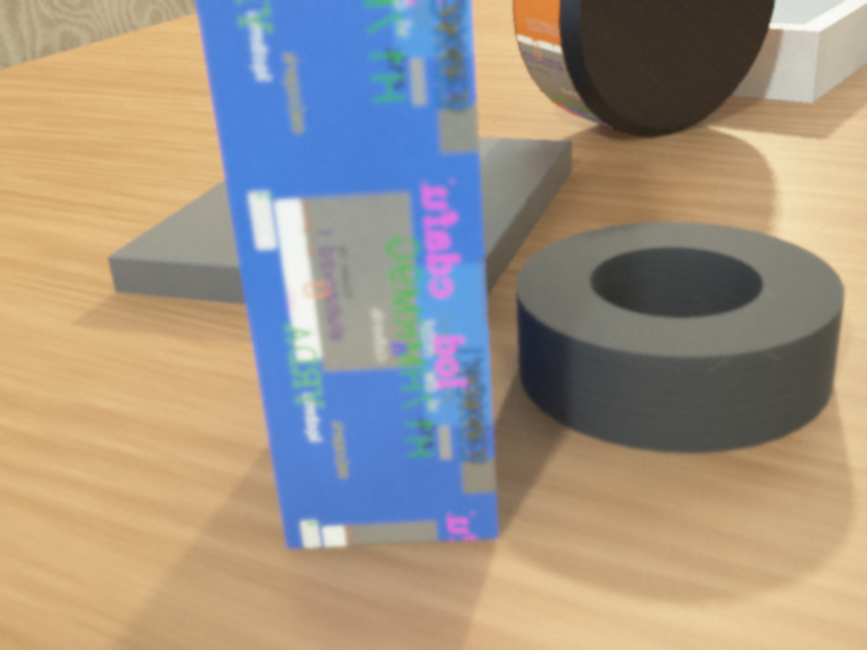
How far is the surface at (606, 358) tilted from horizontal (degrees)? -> 90
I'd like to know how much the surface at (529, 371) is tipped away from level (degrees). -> 90
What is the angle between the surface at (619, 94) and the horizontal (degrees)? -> 90
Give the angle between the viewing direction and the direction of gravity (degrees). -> 63
